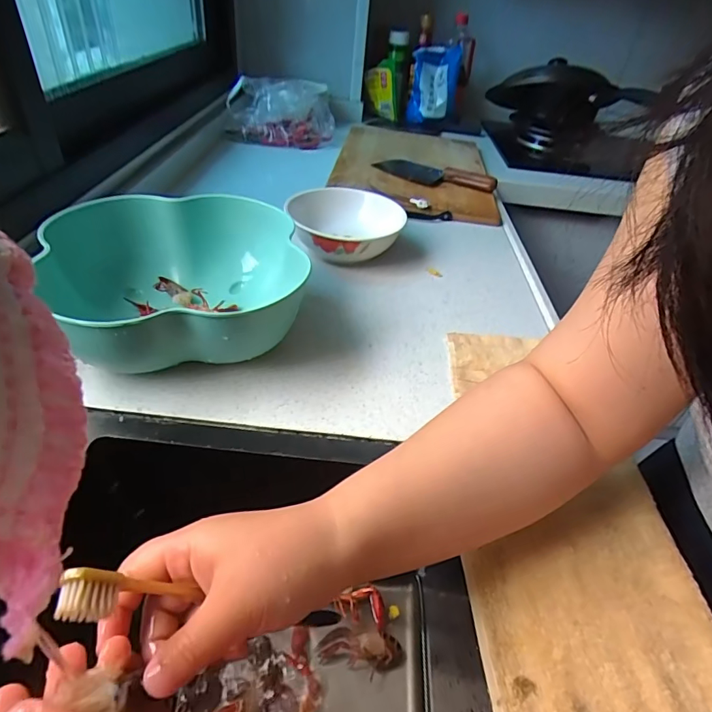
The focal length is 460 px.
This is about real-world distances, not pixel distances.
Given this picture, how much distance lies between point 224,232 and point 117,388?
8.66 inches

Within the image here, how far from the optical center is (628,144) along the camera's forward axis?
47.61 inches

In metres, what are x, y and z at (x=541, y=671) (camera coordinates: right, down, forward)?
(0.110, 0.187, 0.272)

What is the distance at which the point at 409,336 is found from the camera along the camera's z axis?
518 mm

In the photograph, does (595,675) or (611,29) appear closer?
(595,675)

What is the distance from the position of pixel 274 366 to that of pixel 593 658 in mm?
333

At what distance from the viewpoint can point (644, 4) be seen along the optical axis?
4.060 ft

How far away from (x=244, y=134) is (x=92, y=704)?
1.039 m

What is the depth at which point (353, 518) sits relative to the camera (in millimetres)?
239

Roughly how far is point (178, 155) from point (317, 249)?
427 millimetres

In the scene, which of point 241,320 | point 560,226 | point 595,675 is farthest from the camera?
point 560,226

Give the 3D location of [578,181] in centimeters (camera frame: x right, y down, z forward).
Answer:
(51.3, -40.3, 106.1)

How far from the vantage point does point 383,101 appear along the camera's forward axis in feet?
4.131

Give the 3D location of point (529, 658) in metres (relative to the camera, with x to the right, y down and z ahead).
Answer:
(0.105, 0.183, 0.278)

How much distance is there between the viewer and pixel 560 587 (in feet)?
1.015

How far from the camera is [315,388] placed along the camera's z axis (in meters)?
0.440

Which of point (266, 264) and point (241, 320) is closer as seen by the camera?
point (241, 320)

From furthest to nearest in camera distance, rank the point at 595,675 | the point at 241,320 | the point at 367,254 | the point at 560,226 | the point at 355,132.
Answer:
the point at 355,132
the point at 560,226
the point at 367,254
the point at 241,320
the point at 595,675

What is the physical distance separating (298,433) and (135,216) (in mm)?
309

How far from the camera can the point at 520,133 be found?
1.221m

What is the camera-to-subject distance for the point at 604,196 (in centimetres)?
107.6

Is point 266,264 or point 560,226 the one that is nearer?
point 266,264

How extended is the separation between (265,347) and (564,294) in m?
0.931
